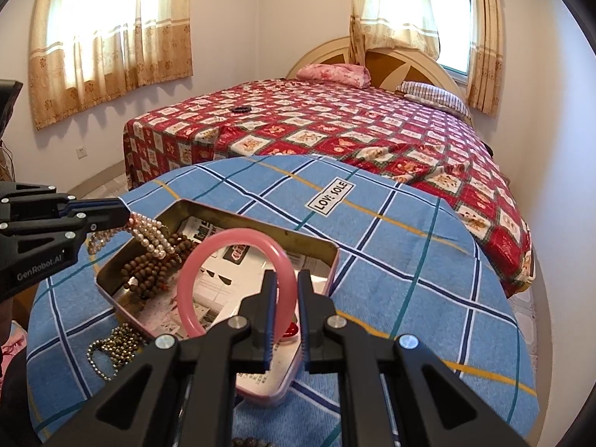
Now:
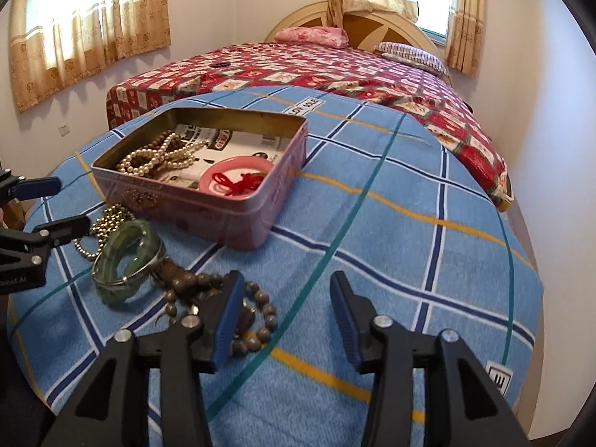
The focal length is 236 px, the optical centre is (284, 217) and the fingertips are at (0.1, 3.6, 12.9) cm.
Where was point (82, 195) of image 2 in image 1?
[89, 294]
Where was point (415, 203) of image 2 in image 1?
[440, 344]
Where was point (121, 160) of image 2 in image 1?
[128, 266]
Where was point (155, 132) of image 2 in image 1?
[164, 227]
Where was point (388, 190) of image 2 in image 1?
[415, 329]
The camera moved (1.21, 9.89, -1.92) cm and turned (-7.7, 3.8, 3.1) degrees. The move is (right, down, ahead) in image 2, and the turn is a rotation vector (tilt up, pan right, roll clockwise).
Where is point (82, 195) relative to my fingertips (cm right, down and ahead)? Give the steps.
Match in image 1: (89, 294)
Lens distortion: too large to triangulate
Depth by eye ≈ 20.2 cm
Right of the camera ≈ -23.9 cm
Down from the camera ≈ -2.6 cm
Offset = (right, down, depth) - fingertips = (-23.9, -2.6, 20.2) - (0.1, 3.6, 12.9) = (-24.0, -6.2, 7.3) cm
If I closed now, would that point be between the fingertips? no
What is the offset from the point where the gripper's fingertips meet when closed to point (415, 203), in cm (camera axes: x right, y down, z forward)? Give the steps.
Match in image 1: (440, 344)
Lens distortion: too large to triangulate
Depth by eye ≈ 19.7 cm
Right of the camera ≈ 12.4 cm
Down from the camera ≈ -1.3 cm
Offset = (right, down, depth) - fingertips = (12.4, -1.3, 19.7) - (0.1, 3.6, 12.9) = (12.3, -4.9, 6.8) cm
If I closed now, would that point be between the fingertips? no
